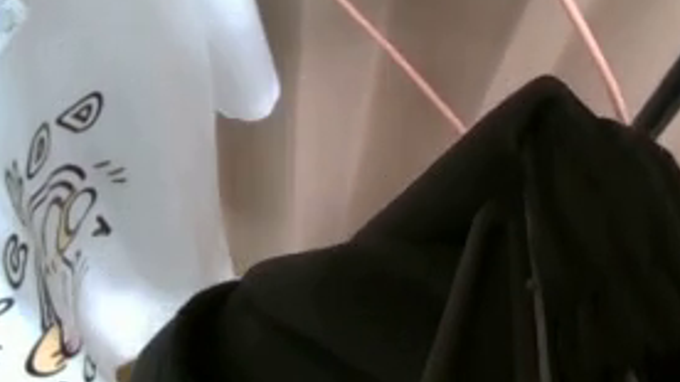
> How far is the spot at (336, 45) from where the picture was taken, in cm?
Approximately 78.8 centimeters.
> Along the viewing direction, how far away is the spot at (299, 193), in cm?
Approximately 101.5 centimeters.
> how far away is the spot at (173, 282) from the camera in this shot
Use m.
Approximately 0.857 meters.
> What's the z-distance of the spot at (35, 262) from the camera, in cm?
Approximately 54.1 centimeters.
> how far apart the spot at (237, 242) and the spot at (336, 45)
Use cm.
Approximately 47.8 centimeters.
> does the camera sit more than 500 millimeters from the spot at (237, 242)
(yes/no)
Yes.
